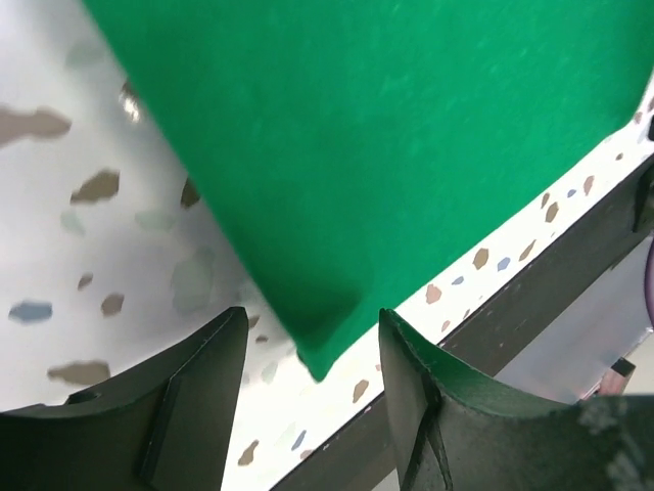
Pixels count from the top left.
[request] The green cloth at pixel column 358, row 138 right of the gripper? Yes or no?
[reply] yes
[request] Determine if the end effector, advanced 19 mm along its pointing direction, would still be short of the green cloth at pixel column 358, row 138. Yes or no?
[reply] yes
